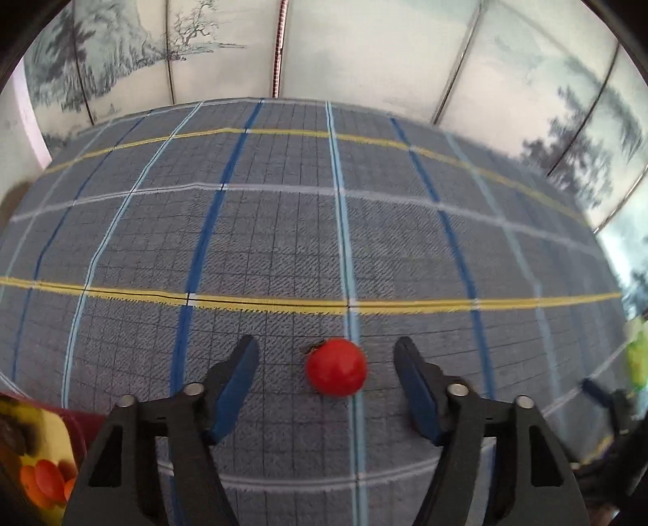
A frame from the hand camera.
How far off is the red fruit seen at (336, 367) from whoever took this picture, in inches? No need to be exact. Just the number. 5
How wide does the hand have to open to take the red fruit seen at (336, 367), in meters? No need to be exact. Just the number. 0.03
